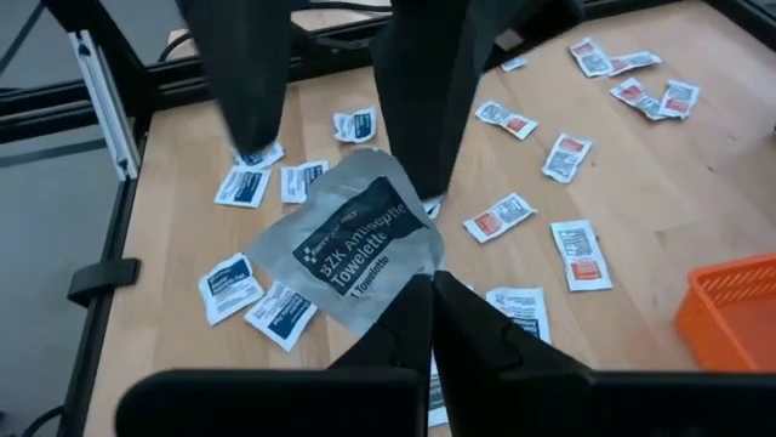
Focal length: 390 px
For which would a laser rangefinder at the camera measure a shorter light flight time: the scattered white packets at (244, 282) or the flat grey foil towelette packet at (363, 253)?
the flat grey foil towelette packet
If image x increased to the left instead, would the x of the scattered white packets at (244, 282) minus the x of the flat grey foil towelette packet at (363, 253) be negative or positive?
positive
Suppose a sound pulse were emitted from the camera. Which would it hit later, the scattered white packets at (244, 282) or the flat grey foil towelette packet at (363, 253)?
the scattered white packets
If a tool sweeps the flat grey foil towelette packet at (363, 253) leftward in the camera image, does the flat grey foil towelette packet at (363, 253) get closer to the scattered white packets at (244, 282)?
yes
